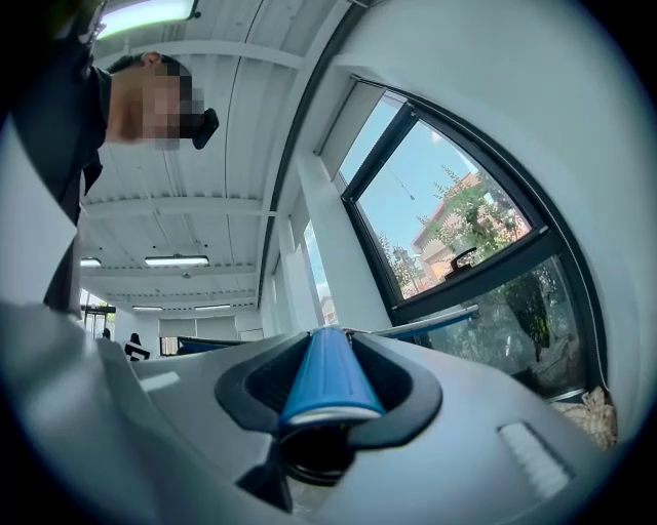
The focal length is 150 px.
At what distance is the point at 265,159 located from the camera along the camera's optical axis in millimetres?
1535

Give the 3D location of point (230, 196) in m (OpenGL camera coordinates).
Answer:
(-1.371, 0.812, -1.788)

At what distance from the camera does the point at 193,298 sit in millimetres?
3046

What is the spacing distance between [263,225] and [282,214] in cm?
42.7

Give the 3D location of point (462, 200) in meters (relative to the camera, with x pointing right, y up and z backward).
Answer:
(0.565, 0.247, -0.541)

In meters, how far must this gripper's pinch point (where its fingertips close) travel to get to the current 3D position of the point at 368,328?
0.642

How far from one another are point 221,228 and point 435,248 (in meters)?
2.770

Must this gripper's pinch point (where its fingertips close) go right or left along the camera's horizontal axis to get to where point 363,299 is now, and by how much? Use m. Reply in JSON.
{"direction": "right", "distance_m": 0.157}

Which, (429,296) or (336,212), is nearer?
(429,296)

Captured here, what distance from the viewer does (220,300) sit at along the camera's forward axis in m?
3.389

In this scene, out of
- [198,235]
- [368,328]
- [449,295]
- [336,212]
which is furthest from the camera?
[198,235]

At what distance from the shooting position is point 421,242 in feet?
2.398

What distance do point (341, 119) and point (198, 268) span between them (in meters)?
3.567

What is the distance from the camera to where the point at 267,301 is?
307.9 cm

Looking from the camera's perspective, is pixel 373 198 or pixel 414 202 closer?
pixel 414 202

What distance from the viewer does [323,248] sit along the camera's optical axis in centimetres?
80.4

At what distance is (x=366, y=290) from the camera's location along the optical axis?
760mm

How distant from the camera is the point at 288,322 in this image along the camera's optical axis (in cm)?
226.4

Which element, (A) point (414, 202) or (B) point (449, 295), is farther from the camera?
(A) point (414, 202)

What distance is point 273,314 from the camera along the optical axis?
282.6 cm

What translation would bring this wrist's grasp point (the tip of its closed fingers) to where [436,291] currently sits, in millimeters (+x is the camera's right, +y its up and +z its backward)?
(425, -88, -444)

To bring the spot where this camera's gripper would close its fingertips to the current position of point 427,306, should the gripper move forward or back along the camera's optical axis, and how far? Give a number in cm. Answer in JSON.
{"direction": "forward", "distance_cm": 47.8}

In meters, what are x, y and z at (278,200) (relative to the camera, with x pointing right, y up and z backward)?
(-0.712, 0.744, -1.919)

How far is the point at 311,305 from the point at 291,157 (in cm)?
154.7

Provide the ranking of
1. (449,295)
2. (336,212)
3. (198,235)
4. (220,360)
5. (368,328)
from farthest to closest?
(198,235) → (336,212) → (368,328) → (449,295) → (220,360)

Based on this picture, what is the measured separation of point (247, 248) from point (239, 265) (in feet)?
2.250

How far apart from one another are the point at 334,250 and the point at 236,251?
9.087ft
